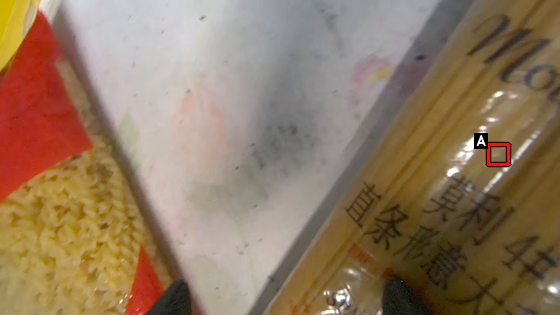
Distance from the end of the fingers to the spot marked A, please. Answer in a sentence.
The gap is 76 mm.
